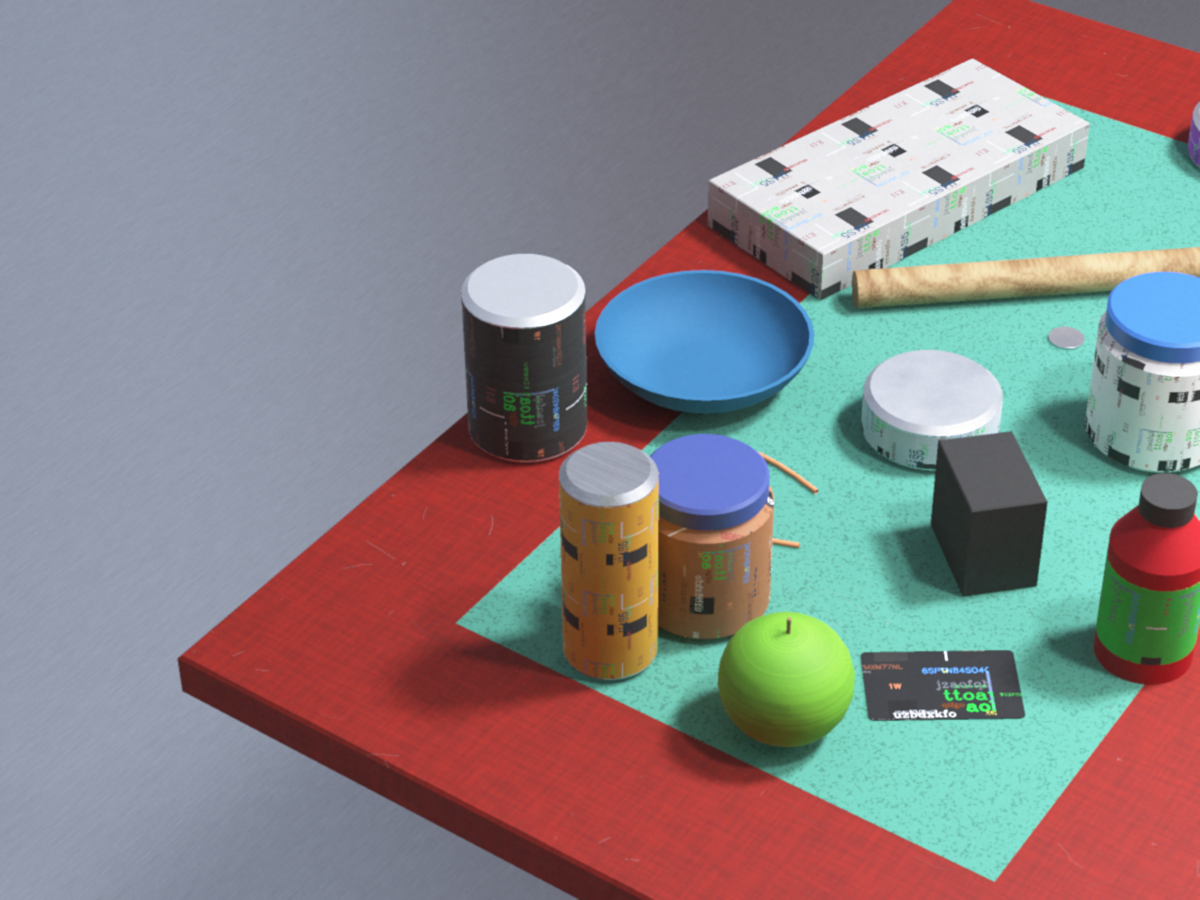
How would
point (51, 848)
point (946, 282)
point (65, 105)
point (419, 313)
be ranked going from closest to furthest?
point (946, 282) < point (51, 848) < point (419, 313) < point (65, 105)

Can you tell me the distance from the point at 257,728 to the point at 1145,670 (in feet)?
1.622

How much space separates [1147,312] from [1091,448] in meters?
0.102

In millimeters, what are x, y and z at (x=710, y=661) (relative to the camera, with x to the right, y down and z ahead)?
(62, 119, 1467)

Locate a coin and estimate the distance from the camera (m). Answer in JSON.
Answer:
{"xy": [1066, 338], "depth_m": 1.697}

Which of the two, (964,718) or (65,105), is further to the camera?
(65,105)

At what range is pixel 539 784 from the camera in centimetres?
139.5

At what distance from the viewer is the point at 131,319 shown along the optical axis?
2920 mm

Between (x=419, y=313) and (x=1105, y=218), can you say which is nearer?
(x=1105, y=218)

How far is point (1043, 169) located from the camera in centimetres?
182.4

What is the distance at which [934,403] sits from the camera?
159.1 cm

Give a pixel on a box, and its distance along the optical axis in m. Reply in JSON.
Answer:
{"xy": [896, 177], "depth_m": 1.780}

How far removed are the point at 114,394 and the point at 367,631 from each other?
4.558ft

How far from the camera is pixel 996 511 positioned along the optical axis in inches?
57.84

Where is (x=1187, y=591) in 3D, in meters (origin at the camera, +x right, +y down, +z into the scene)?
(0.316, 0.076, 1.409)

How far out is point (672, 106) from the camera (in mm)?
3259

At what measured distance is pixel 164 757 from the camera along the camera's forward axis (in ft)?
7.842

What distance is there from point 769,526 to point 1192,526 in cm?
22.9

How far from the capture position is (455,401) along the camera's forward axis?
279.8 centimetres
